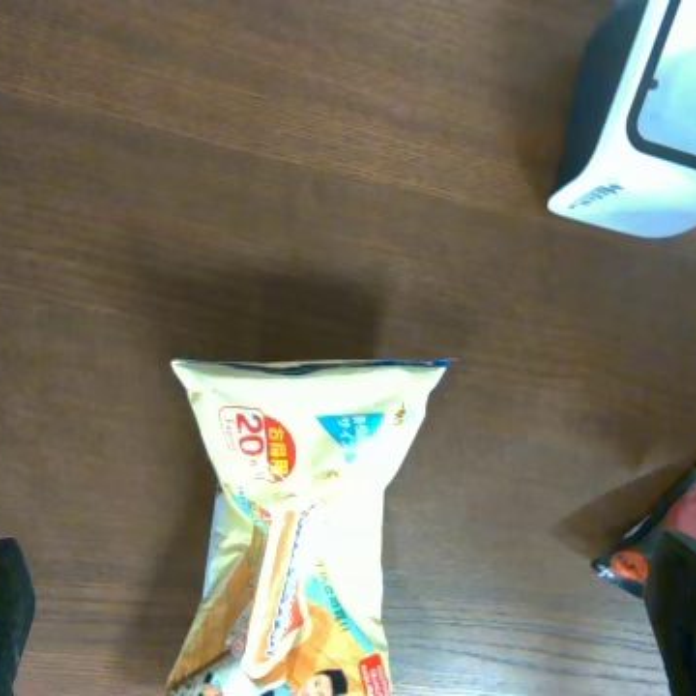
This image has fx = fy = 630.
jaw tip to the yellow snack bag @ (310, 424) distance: 19 centimetres
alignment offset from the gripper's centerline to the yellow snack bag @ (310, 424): left 2 centimetres; down 8 centimetres
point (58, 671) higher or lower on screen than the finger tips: lower
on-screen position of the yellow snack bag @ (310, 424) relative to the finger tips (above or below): above
